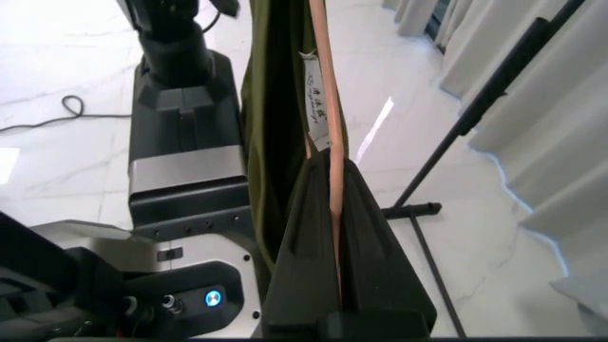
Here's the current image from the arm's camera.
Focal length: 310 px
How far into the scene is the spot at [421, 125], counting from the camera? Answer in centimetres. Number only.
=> 144.4
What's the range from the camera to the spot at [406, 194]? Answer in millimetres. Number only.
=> 1012
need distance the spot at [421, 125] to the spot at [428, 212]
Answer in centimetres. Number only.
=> 48.2
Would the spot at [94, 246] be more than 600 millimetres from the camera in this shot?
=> no
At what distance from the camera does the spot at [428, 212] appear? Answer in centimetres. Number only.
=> 114.7
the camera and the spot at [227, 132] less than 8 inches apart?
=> no
